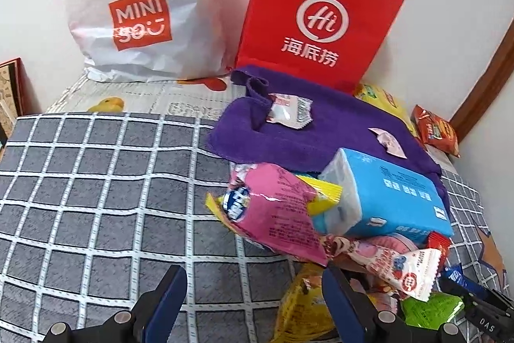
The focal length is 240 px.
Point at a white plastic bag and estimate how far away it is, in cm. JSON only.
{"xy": [166, 23], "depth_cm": 24.0}
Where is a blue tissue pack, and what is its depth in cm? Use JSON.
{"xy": [385, 197], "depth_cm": 19.8}
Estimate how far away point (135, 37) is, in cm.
24.6
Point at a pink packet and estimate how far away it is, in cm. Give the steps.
Location: (263, 204)
Endpoints: (269, 247), (295, 175)
Apparent size = √((295 - 269)² + (247 - 175)²) = 77 px
True size ≈ 5.7 cm
Depth = focal length · true size / apparent size = 240 · 5.7 / 77 = 17.8 cm
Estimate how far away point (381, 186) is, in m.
0.20
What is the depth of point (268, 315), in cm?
16.9
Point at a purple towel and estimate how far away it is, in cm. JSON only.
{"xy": [242, 137], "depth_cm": 23.4}
